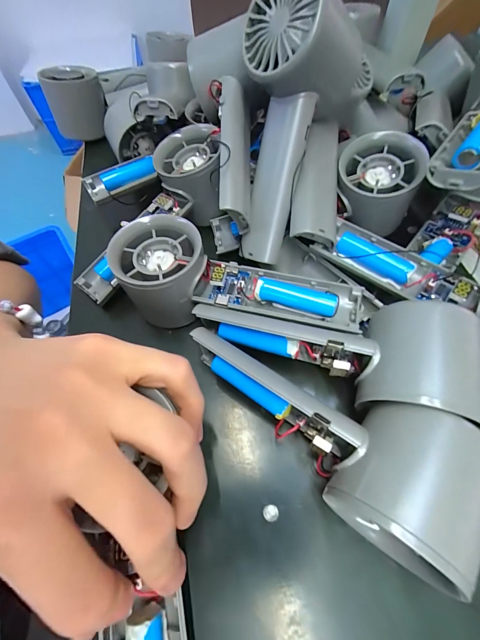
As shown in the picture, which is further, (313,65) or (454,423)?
(313,65)

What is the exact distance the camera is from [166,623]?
12.5 centimetres

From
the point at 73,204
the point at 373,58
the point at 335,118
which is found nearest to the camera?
the point at 335,118

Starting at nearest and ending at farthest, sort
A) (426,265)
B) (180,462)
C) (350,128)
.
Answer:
(180,462), (426,265), (350,128)

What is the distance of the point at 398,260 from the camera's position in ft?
0.605

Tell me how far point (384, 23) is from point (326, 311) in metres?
0.294

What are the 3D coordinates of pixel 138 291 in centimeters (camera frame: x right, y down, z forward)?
(-5.9, -1.7, 17.3)

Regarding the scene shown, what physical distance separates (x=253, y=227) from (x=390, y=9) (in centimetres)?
24.9

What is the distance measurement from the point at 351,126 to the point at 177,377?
0.836 feet

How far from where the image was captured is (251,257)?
8.56 inches

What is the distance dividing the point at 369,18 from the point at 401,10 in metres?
0.031

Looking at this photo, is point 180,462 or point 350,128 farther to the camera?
point 350,128

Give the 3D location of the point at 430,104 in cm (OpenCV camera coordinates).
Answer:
(14.3, -16.2, 22.2)

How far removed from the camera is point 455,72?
25.2 centimetres

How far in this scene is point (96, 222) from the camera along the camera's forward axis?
28.5 cm

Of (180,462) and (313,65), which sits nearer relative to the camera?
(180,462)

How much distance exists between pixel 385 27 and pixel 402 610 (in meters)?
0.428

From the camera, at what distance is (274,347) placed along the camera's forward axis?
178mm

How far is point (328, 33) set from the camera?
156 millimetres

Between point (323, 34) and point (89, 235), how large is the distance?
0.249 metres

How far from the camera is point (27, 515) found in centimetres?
8.4

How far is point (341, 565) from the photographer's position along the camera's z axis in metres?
0.156

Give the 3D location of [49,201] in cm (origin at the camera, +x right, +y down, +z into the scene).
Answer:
(-109.4, -68.2, 169.9)
